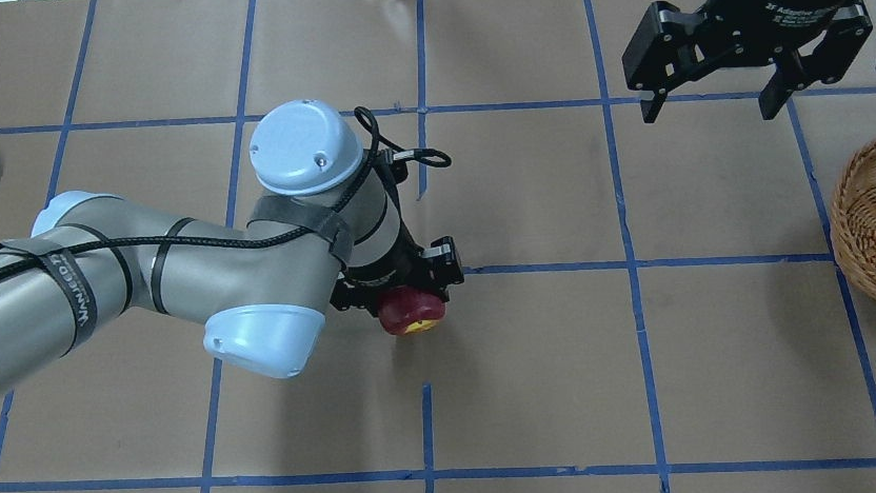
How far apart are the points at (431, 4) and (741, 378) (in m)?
0.648
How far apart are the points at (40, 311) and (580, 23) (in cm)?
83.8
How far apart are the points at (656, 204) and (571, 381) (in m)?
0.255
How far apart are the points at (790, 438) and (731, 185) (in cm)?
31.3
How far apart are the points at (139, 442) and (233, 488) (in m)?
0.120
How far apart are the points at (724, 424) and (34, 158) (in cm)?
92.2
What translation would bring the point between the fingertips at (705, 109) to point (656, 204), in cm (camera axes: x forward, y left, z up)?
33.4, -7.4, -3.8
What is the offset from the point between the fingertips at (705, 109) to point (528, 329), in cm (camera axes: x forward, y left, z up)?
27.5, 9.3, -18.7
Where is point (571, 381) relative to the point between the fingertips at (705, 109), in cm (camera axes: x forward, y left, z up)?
24.9, 4.9, -24.4
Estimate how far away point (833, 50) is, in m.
0.499
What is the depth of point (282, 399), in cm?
82.9
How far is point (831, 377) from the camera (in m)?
0.804
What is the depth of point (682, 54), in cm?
50.9
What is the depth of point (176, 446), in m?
0.814
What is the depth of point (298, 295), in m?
0.516
